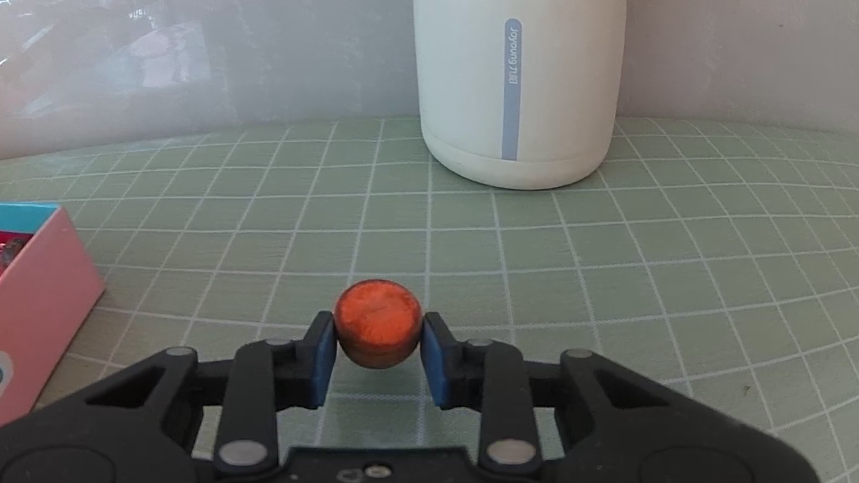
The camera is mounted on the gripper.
Suppose one were moved onto the camera's line of sight to the other, both keeping their distances. Which of the small round orange-red fruit at pixel [378, 323] or the tall white thermos jug would do the blocking?
Answer:
the small round orange-red fruit
With image rows numbered from the top starting at zero, is the row number of the tall white thermos jug larger than that of the small round orange-red fruit at pixel [378, 323]?
Answer:
no
If a sensor reports each object's distance from the lens in meters, which reading would be lower, the tall white thermos jug or the small round orange-red fruit at pixel [378, 323]?
Answer:
the small round orange-red fruit
With y growing downward, would a filter keeping objects whose y is greater than the y of the tall white thermos jug keep the small round orange-red fruit at pixel [378, 323]?
Answer:
yes
Camera's view: is rightward or leftward the way to push the small round orange-red fruit at pixel [378, 323] so it ends up touching the tall white thermos jug?
Answer:
rightward
